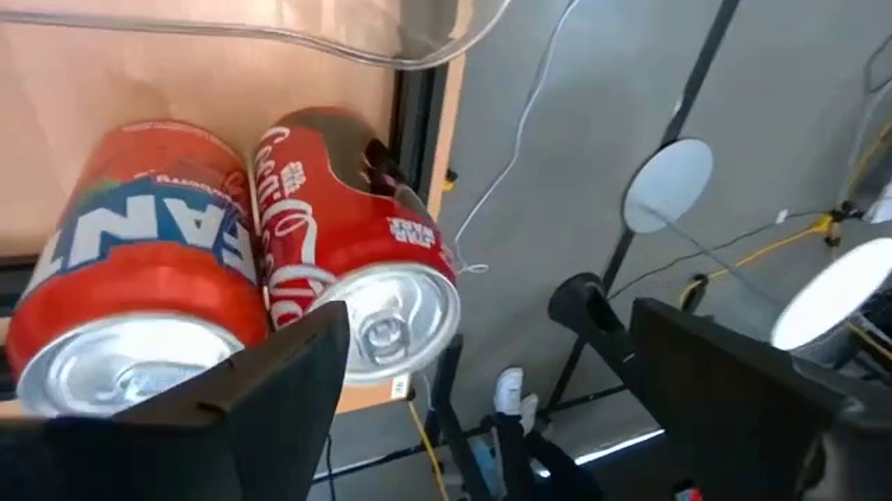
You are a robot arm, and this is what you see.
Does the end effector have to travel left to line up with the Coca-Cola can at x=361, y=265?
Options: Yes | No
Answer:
Yes
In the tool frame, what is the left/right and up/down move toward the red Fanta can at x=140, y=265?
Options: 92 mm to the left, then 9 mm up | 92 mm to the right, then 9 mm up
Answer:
92 mm to the left, then 9 mm up
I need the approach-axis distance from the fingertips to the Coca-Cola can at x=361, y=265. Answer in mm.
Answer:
30 mm.
